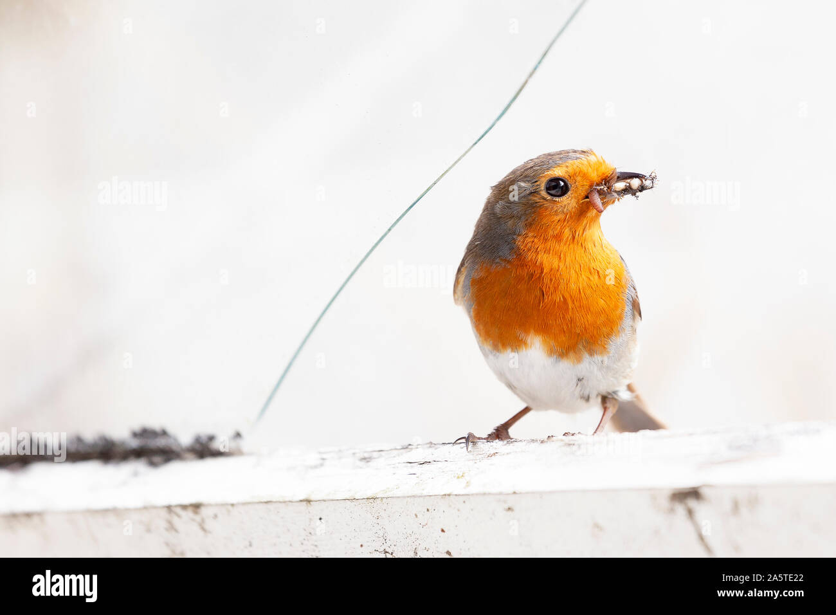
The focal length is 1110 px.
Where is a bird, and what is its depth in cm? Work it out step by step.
Position in the image: (556, 292)
Edge pixels: (543, 154), (593, 433)
Size in the image = √((593 − 543)² + (433 − 154)²) = 283 px
Physical size ≈ 9.8 cm
Distance from the camera = focal length × physical size / size in the image = 1110 × 9.8 / 283 = 38.4 cm
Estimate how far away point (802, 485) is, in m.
0.27
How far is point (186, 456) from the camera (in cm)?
37.7
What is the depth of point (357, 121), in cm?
39.0
